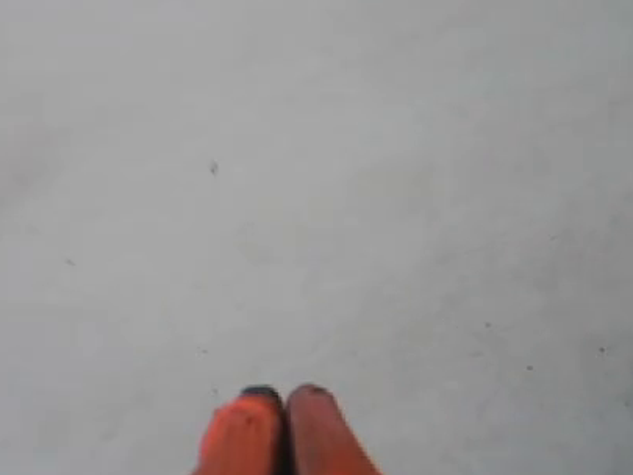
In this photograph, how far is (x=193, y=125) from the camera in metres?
0.40

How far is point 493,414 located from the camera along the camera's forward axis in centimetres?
33.3

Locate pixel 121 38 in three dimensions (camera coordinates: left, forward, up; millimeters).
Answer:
(109, 427, 112)

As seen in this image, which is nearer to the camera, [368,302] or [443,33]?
[368,302]

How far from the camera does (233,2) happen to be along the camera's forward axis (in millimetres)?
435

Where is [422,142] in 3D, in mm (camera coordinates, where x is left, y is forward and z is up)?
(-54, 392, 48)

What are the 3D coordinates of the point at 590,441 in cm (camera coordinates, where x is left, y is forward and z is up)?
(-11.3, 32.7, -8.5)

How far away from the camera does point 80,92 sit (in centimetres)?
41.3

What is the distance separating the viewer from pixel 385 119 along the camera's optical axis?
399 millimetres

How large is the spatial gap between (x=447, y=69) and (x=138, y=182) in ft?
0.57

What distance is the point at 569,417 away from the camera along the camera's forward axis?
1.088 ft

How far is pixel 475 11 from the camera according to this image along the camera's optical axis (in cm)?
42.6

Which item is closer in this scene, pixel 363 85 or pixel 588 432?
pixel 588 432

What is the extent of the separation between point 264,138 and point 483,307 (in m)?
0.14

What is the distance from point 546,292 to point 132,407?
0.19 metres

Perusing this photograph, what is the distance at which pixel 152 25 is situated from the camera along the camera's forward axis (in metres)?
0.43

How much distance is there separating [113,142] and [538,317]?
228mm

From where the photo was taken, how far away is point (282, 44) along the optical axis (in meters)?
0.42

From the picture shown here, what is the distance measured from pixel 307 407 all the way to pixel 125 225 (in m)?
0.29

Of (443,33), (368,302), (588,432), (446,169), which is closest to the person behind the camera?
(588,432)

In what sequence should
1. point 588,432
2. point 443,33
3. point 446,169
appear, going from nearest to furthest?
point 588,432 < point 446,169 < point 443,33

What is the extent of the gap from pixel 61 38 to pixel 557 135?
27.3cm

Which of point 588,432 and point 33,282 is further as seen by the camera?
point 33,282
